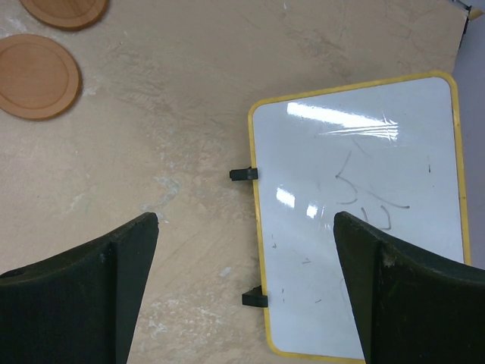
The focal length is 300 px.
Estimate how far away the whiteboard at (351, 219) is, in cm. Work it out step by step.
True span ≈ 20.9 cm
Opposite edges: (258, 227), (465, 210)
Span in pixels = √((465 − 258)² + (227 − 210)²) = 208 px
Distance from the camera = focal length × true span / span in pixels = 300 × 20.9 / 208 = 30.1 cm
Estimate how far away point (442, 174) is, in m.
0.287
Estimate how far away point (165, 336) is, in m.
0.345
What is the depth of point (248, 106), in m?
0.377
